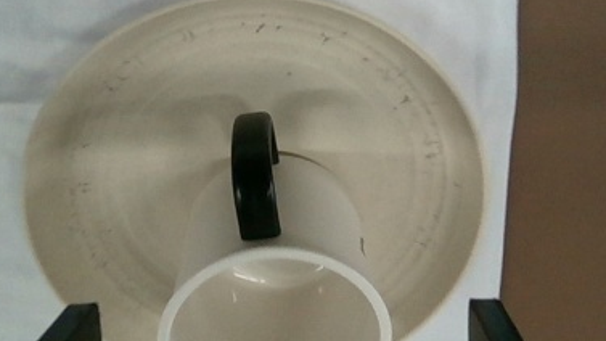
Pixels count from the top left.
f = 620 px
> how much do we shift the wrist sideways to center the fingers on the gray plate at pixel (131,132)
85 mm left
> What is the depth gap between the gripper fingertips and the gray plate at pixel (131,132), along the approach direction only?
150 mm
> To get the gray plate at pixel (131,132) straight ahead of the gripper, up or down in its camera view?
up
